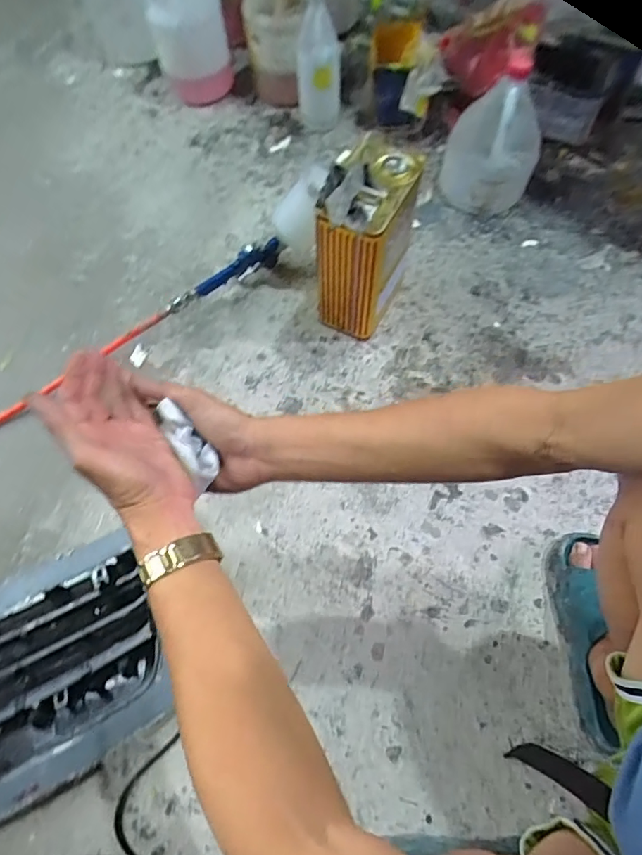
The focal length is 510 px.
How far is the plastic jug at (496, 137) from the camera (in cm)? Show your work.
Edge pixels: (509, 77), (475, 215)
True span ≈ 25.8 cm
Apparent span = sqrt((509 - 475)^2 + (215 - 77)^2) = 142 px
Depth = focal length * true span / apparent span = 510 * 25.8 / 142 = 92.7 cm
